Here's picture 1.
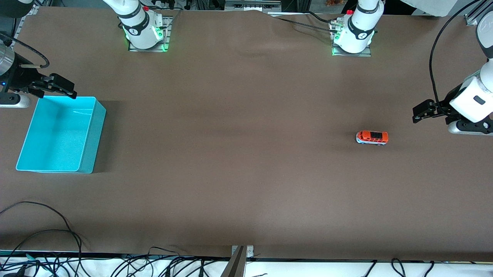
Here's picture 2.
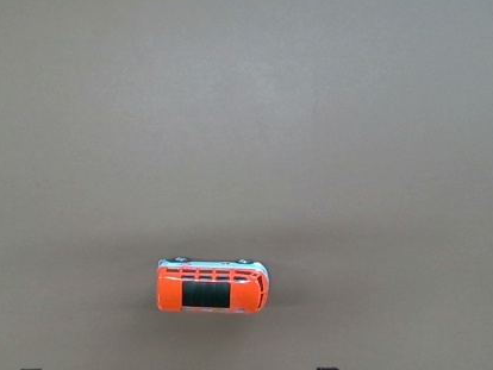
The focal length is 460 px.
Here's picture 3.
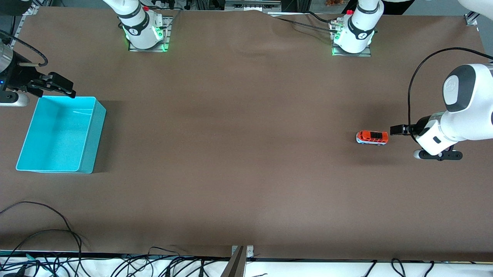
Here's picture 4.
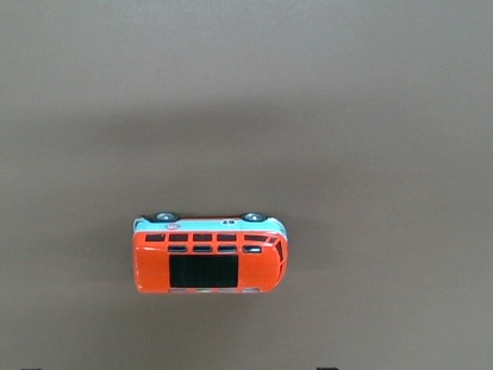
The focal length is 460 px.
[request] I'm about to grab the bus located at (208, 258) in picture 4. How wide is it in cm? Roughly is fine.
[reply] 6 centimeters.
